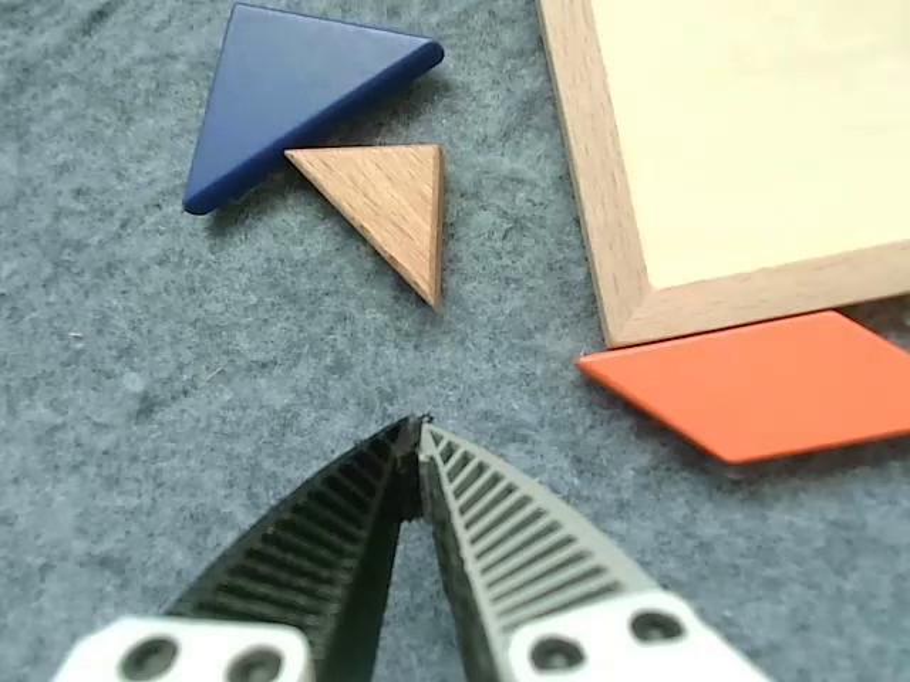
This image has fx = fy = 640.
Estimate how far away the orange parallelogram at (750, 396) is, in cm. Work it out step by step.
Physical span ~ 2.4 cm
Endpoints: (738, 328), (761, 458)
Apparent span = sqrt((761 - 738)**2 + (458 - 328)**2) = 132 px
Distance = focal length * physical span / apparent span = 640 * 2.4 / 132 = 11.6 cm
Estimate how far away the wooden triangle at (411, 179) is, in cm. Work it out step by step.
Physical span ~ 2.3 cm
Endpoints: (359, 230), (440, 152)
Apparent span = sqrt((440 - 359)**2 + (230 - 152)**2) = 112 px
Distance = focal length * physical span / apparent span = 640 * 2.3 / 112 = 13.1 cm
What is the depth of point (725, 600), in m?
0.126
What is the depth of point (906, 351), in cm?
12.5
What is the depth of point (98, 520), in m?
0.146
